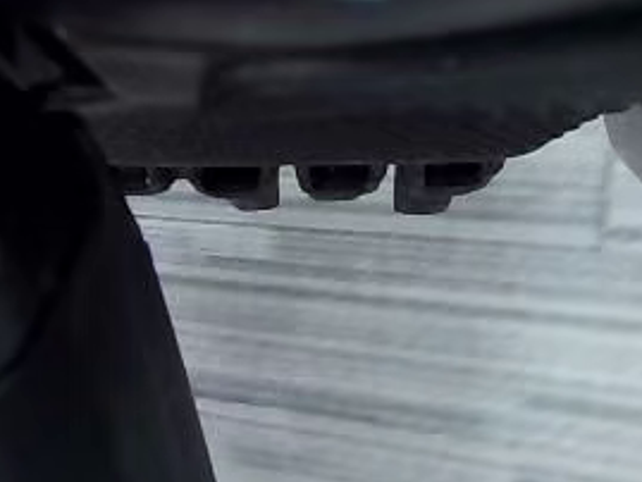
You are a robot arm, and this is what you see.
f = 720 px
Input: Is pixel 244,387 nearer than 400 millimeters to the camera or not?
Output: no
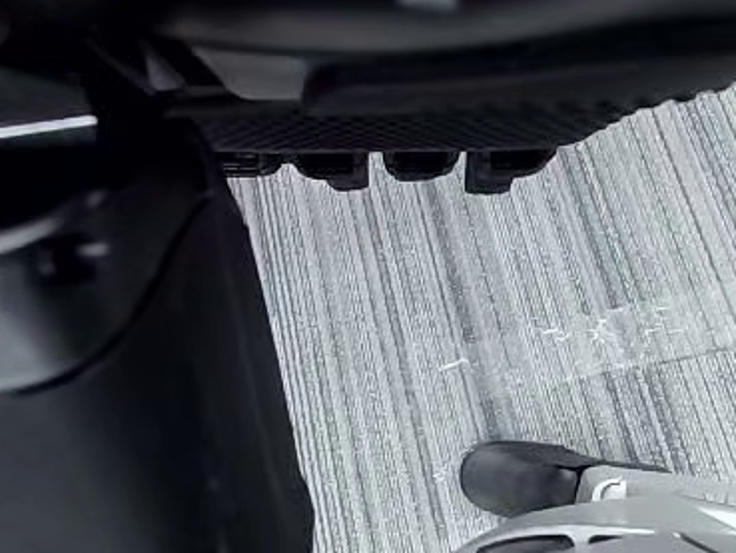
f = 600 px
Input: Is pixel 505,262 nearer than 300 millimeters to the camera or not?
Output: no
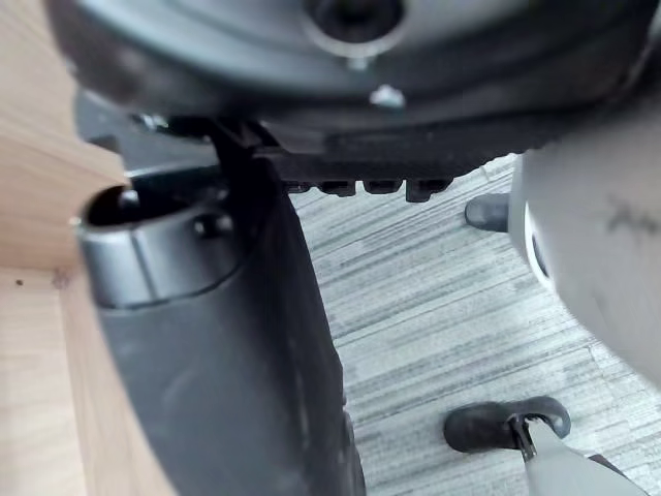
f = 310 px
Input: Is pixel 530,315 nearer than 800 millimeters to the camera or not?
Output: yes
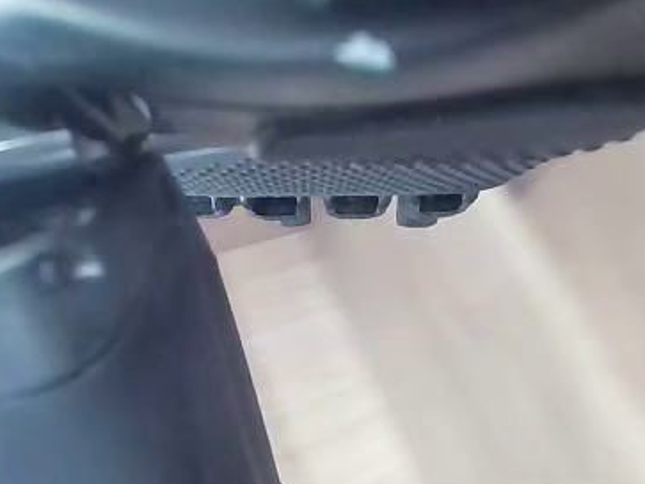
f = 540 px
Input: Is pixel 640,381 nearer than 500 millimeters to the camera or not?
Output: yes
